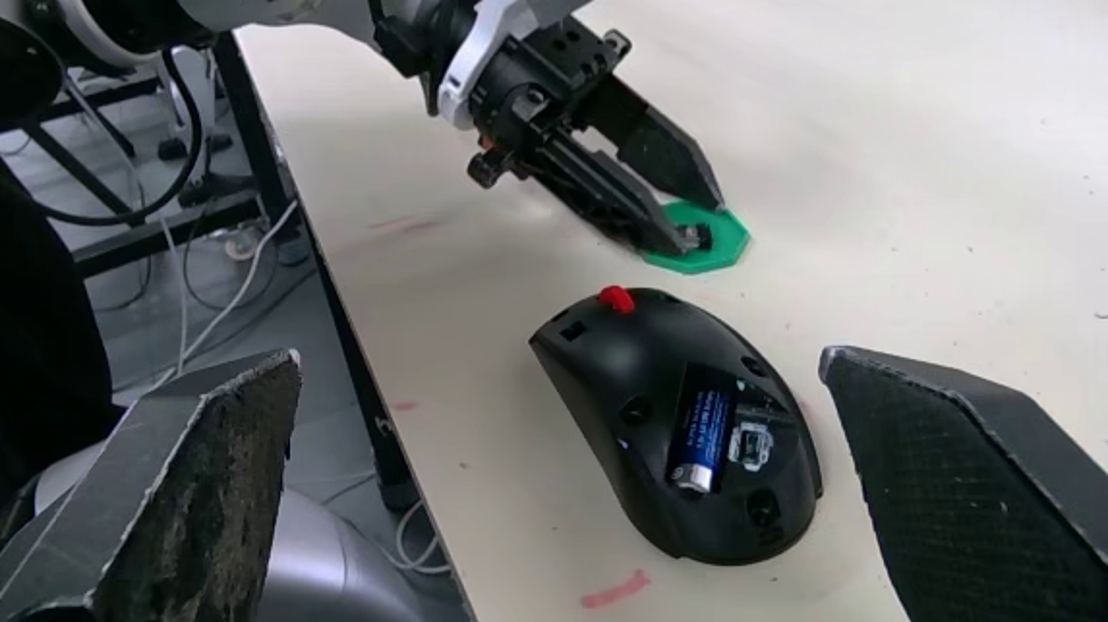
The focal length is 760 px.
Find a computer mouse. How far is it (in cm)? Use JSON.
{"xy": [693, 425], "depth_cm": 21.2}
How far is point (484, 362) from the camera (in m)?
0.27
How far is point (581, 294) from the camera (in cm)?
29.3
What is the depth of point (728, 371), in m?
0.22
